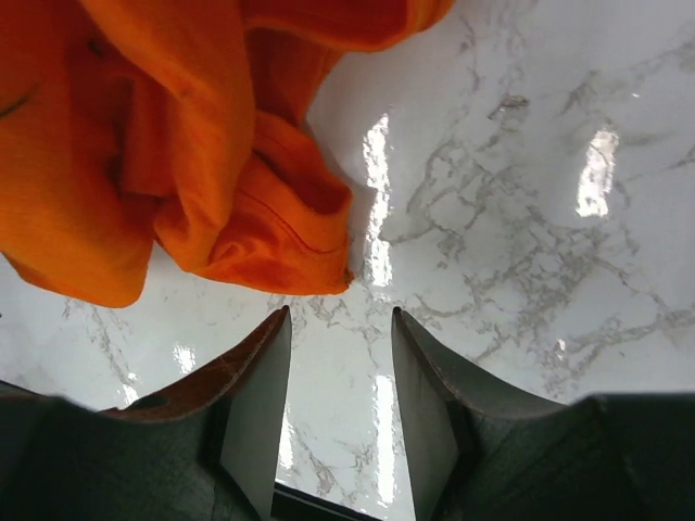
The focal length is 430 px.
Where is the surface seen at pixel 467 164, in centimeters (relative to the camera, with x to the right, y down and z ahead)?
(4.5, -3.6, 15.6)

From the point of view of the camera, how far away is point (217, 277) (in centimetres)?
20.3

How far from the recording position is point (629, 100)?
0.130 meters

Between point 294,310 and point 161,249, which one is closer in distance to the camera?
point 294,310

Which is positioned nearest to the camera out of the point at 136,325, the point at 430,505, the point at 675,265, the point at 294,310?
the point at 430,505

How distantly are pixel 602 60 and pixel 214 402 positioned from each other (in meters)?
0.144

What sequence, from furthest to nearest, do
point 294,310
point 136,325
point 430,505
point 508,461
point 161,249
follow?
point 136,325 > point 161,249 > point 294,310 > point 430,505 > point 508,461

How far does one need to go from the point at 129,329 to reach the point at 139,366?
30 mm

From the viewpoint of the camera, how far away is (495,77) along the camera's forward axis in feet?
0.467

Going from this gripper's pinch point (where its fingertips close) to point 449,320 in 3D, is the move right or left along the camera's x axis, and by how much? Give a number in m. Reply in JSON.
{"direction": "right", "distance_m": 0.046}

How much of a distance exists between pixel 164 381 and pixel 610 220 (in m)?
0.275

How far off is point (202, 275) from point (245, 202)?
0.045m

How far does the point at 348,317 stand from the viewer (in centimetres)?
20.4

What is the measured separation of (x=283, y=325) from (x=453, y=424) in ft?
0.241

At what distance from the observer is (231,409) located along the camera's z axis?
7.4cm

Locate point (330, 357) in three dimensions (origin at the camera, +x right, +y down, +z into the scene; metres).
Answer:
(-0.008, 0.049, 0.218)

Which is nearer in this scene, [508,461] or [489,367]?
[508,461]

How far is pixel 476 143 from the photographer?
0.153 m

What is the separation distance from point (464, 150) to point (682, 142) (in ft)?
0.214

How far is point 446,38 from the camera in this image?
14.4 cm

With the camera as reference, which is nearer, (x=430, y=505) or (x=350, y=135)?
(x=430, y=505)

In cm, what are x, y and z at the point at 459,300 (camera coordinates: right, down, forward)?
(4.8, 1.6, 17.7)

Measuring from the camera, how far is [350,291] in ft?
0.650

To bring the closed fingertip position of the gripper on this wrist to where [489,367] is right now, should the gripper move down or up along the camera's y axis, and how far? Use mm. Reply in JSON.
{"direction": "down", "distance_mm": 25}

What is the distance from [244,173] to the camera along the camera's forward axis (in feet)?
0.572

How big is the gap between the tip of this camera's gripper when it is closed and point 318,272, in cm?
3.9

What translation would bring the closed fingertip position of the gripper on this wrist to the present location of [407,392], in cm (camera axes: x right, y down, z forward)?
(1.9, 1.5, -3.2)
